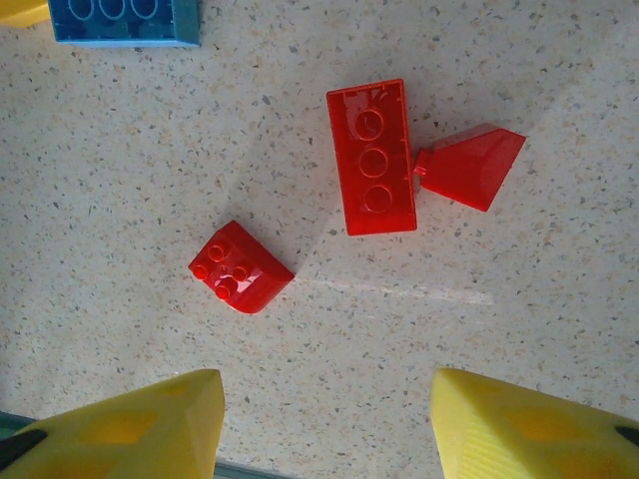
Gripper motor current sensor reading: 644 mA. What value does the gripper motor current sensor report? The gripper motor current sensor reports 644 mA.
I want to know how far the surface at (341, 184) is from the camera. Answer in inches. 6.8
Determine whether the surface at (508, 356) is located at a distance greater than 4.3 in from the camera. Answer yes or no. Yes.
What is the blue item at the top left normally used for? Building toy constructions.
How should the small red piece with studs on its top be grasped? It should be gripped gently by two opposite sides, with the fingers kept clear of the curved slope.
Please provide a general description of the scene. Three red plastic pieces lie on a pale, speckled surface, with part of a blue brick and a yellow object visible at the upper left. Two yellow gripper fingers extend into view from the bottom of the image, and a teal edge is visible along the lower border.
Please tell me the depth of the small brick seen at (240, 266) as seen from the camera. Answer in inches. 7.9
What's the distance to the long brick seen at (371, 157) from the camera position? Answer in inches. 6.6
